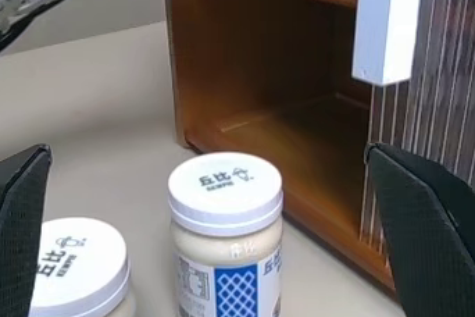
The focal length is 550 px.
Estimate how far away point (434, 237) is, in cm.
8.2
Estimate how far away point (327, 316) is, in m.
0.30
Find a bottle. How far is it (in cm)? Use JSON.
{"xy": [225, 195], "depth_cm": 25.3}
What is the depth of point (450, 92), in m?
0.23
